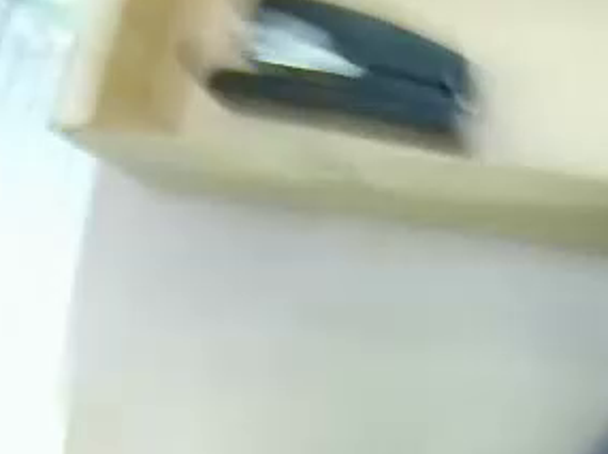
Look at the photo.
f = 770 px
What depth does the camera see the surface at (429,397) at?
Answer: The camera is separated from the surface at (429,397) by 0.313 meters.
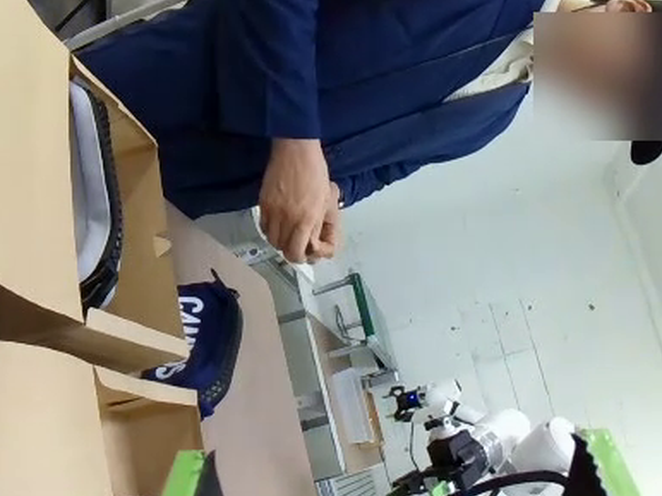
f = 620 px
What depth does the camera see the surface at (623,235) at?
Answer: The camera is separated from the surface at (623,235) by 3.443 meters.
